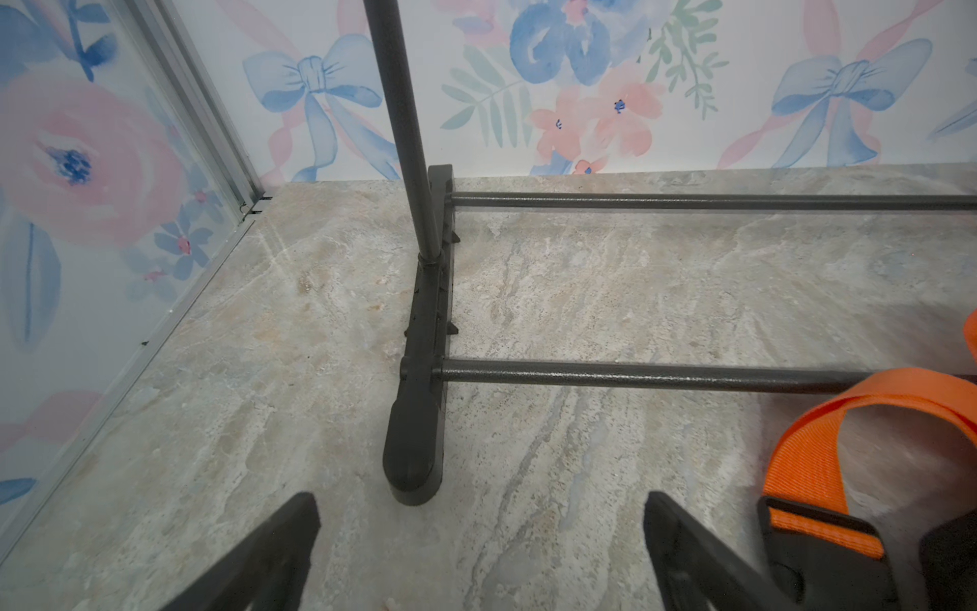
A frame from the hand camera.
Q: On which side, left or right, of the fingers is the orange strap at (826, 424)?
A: right
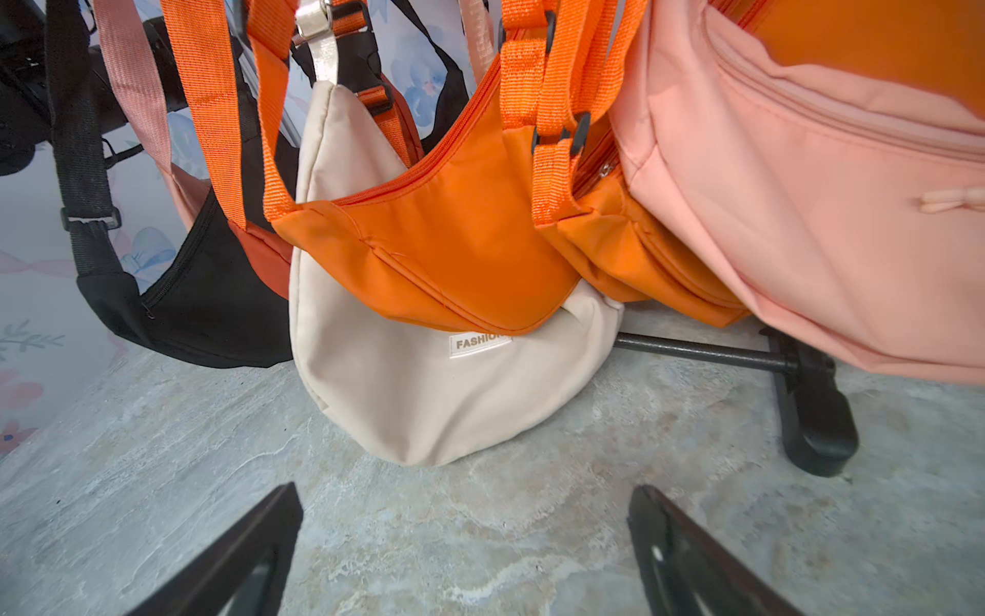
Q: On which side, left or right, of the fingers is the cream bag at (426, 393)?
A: left
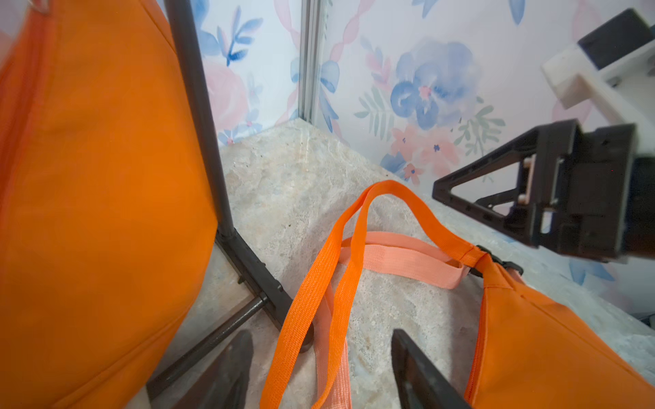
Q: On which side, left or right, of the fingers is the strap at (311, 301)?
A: left
